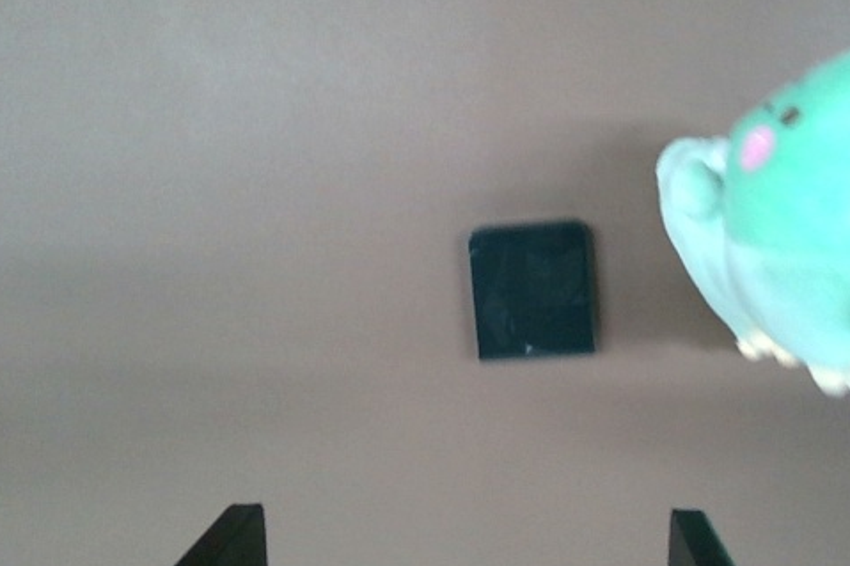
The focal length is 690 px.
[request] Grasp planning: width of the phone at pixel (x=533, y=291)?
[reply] ~3.0 inches
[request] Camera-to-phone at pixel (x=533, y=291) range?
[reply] ~16.5 inches
